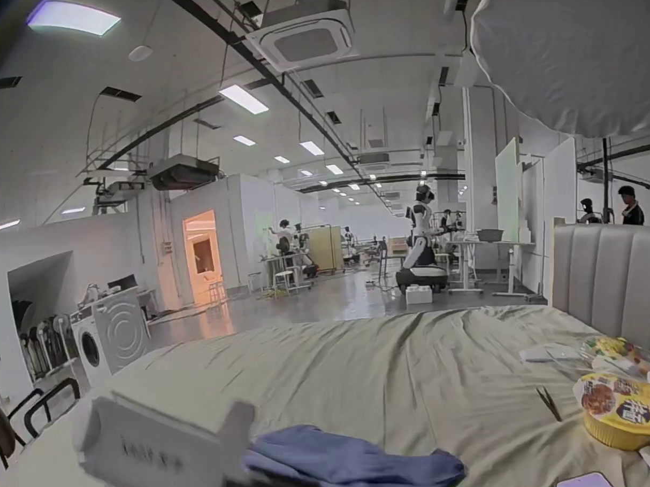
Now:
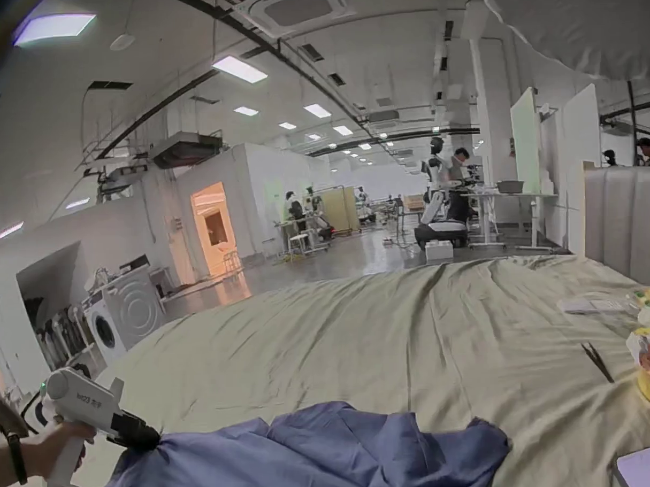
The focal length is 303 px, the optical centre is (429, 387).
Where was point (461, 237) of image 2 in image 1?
[440, 282]
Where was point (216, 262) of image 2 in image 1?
[201, 291]
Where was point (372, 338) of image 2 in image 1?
[353, 381]
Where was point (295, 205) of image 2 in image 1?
[283, 240]
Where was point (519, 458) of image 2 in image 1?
[473, 483]
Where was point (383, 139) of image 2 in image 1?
[372, 180]
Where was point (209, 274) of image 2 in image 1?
[194, 302]
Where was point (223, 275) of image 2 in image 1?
[208, 304]
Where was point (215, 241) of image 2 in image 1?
[201, 269]
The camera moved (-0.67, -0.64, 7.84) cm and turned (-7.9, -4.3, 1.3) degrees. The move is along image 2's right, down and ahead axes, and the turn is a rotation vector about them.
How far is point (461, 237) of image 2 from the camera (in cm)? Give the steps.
Match in image 1: (440, 282)
Lens distortion: too large to triangulate
Estimated depth ≈ 363.8 cm
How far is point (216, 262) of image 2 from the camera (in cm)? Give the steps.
Match in image 1: (201, 291)
Lens distortion: too large to triangulate
Estimated depth ≈ 574.5 cm
